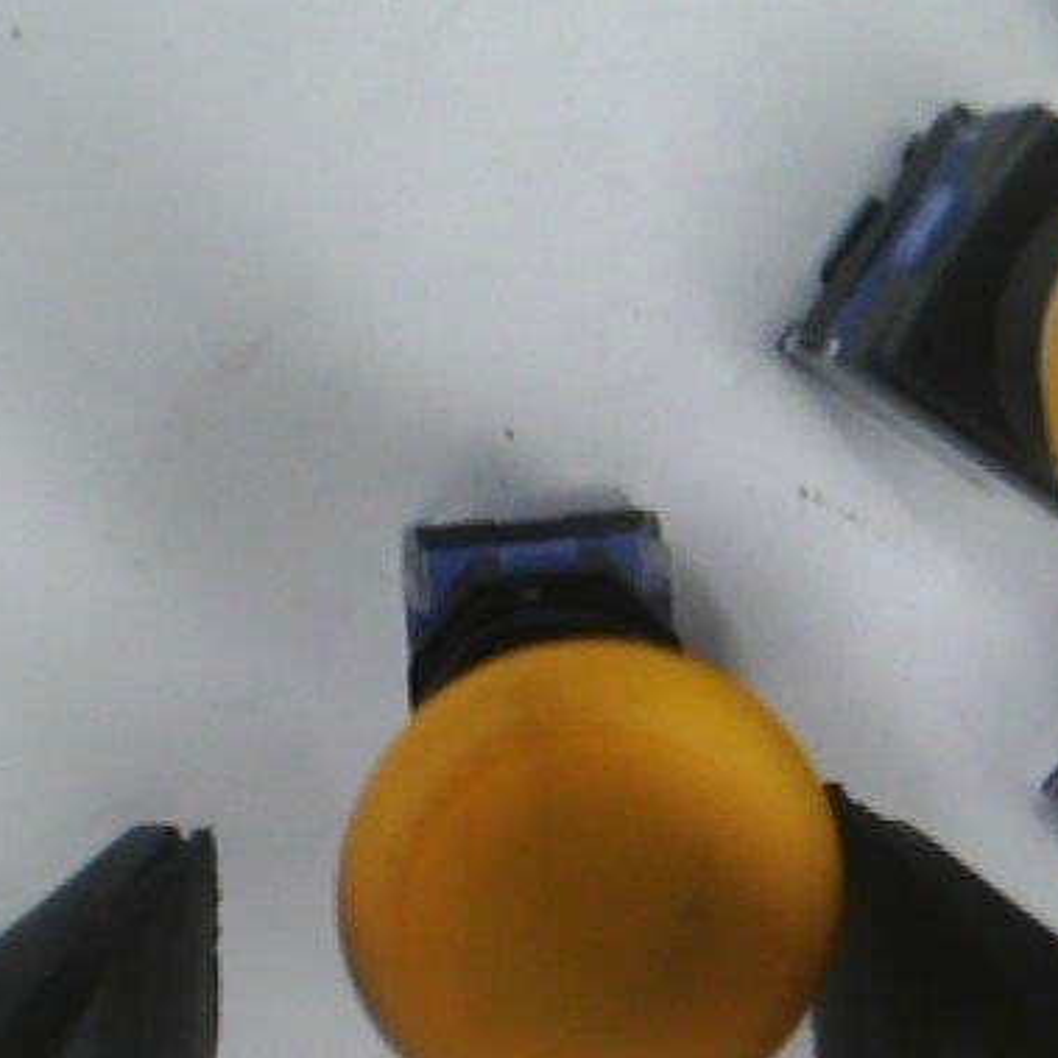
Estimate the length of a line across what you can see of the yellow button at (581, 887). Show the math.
Physical size ≈ 3.8 cm
Opposite edges: (341, 887), (838, 887)
Size in pixels = 838 - 341 = 497 px
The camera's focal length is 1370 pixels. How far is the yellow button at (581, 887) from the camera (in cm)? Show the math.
Distance = focal length * physical size / size in pixels = 1370 * 3.8 / 497 = 10.5 cm
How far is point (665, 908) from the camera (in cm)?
10.2
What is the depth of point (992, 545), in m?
0.18
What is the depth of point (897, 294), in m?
0.14
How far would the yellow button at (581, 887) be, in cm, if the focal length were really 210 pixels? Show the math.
Distance = focal length * physical size / size in pixels = 210 * 3.8 / 497 = 1.6 cm
